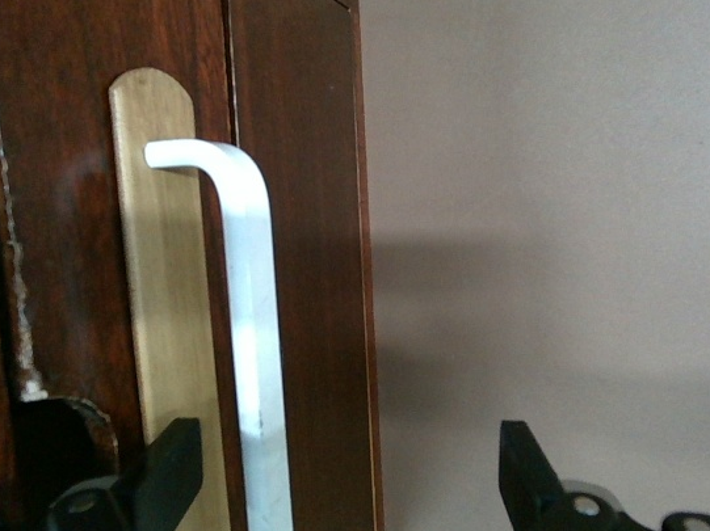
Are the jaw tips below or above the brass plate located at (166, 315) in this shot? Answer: In the shot, the jaw tips are below the brass plate located at (166, 315).
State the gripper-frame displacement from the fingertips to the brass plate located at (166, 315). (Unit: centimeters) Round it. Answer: Move 5 cm to the left, 5 cm up and 1 cm back.
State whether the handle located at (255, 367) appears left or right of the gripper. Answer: Left for the handle located at (255, 367).
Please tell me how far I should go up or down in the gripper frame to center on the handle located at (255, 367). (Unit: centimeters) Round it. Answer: Approximately 3 cm up.
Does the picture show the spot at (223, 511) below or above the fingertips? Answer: The spot at (223, 511) appears below the fingertips in the picture.
